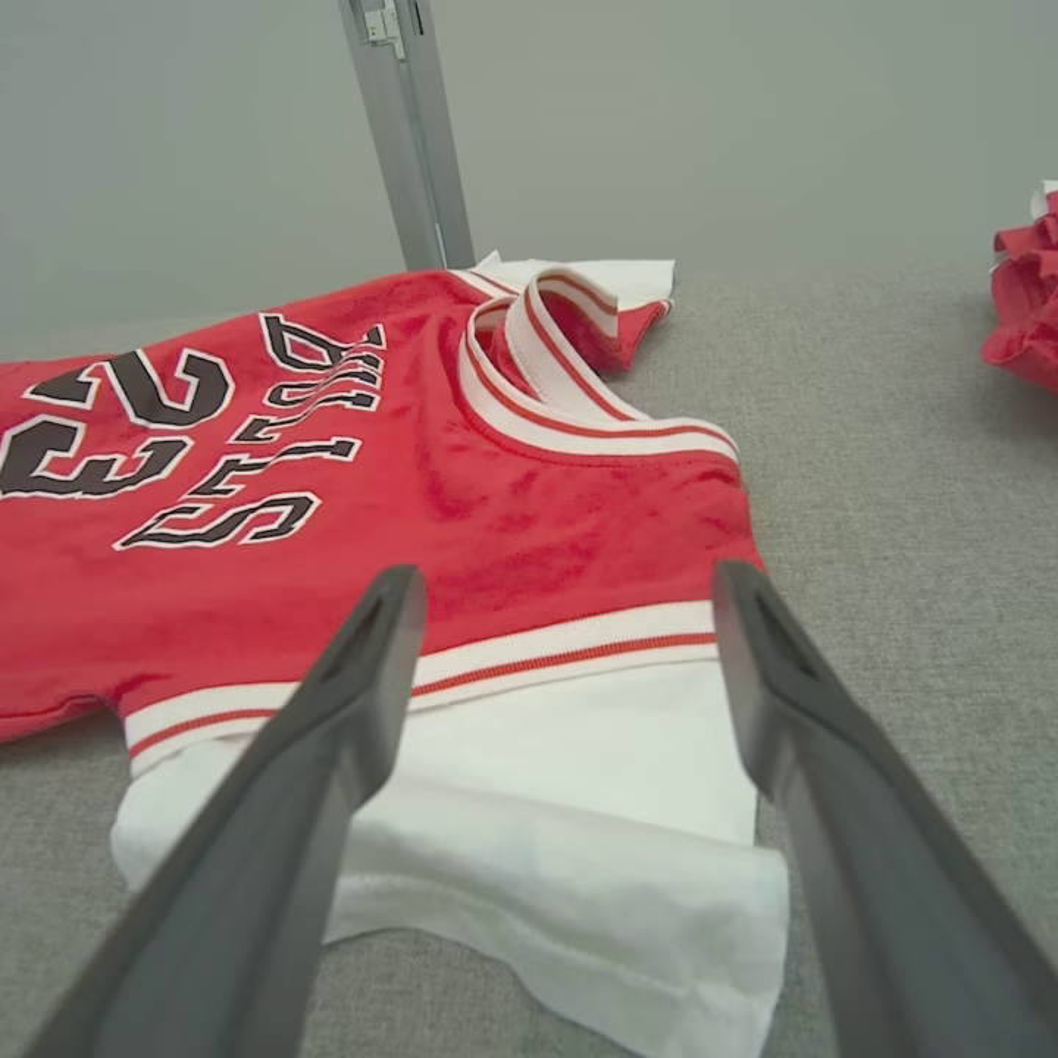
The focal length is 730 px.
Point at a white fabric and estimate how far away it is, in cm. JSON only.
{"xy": [550, 847], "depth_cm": 14.0}
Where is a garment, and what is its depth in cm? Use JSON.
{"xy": [106, 548], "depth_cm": 25.3}
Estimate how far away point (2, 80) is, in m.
0.660
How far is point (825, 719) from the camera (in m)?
0.078
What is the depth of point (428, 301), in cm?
37.2
